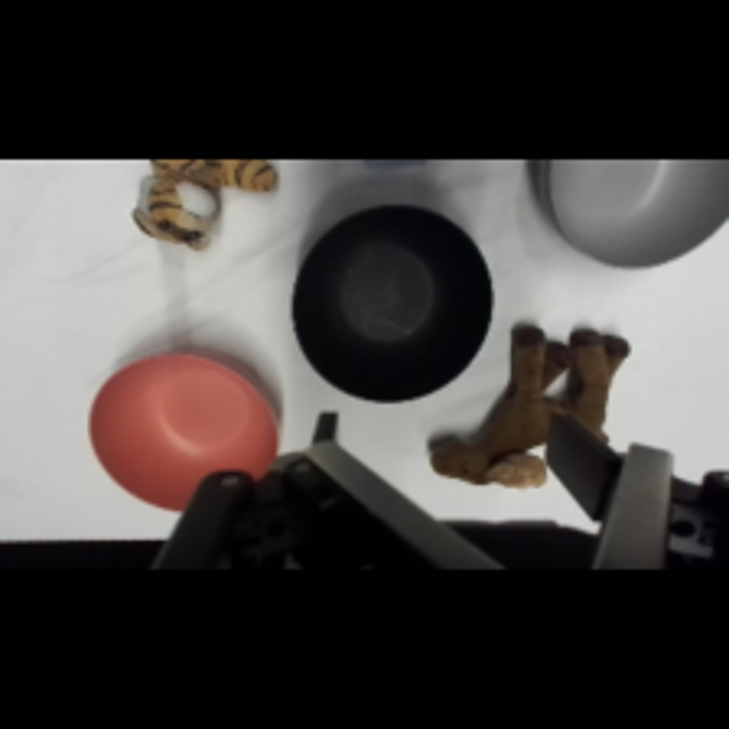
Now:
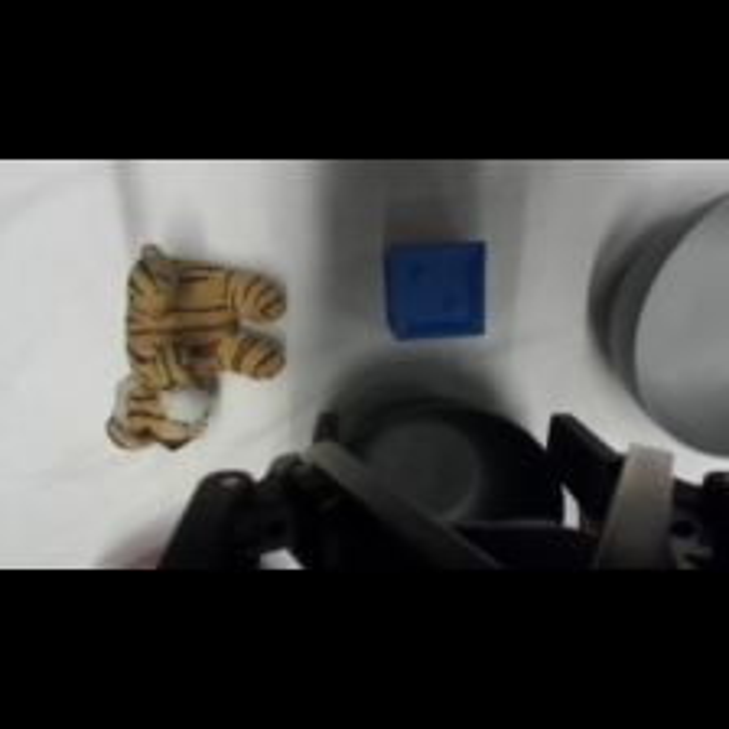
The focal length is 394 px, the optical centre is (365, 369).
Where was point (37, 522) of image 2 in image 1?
[65, 323]
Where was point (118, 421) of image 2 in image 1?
[142, 211]
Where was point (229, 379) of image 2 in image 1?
[230, 199]
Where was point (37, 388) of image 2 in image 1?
[66, 197]
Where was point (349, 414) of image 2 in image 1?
[329, 239]
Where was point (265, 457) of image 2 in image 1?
[258, 274]
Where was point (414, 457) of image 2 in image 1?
[381, 280]
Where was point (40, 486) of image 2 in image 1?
[68, 290]
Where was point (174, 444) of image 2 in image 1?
[188, 234]
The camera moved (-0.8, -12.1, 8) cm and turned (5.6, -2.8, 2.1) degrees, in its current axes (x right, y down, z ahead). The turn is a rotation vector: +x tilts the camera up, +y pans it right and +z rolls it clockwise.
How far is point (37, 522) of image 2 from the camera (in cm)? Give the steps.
In image 1: (65, 323)
Lens distortion: small
With the camera's turn undone = (65, 323) rotated by (-5.6, 2.8, -2.1) degrees = (95, 373)
Disparity in y = 373 − 522 = -149 px
Pixels from centre = 373 − 369 = 4 px
Depth = (focal length × move down − pixels from centre × move ahead) ÷ disparity = (394 × (-12.1) − 4 × 8) ÷ (-149) = (-4767.4 − 32) ÷ (-149) = -4799.4 ÷ (-149) = 32.2 cm
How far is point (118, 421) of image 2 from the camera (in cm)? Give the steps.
In image 1: (142, 211)
Lens distortion: small
With the camera's turn undone = (142, 211) rotated by (-5.6, 2.8, -2.1) degrees = (169, 265)
Disparity in y = 265 − 421 = -156 px
Pixels from centre = 265 − 369 = -104 px
Depth = (focal length × move down − pixels from centre × move ahead) ÷ disparity = (394 × (-12.1) − (-104) × 8) ÷ (-156) = (-4767.4 − (-832)) ÷ (-156) = -3935.4 ÷ (-156) = 25.2 cm
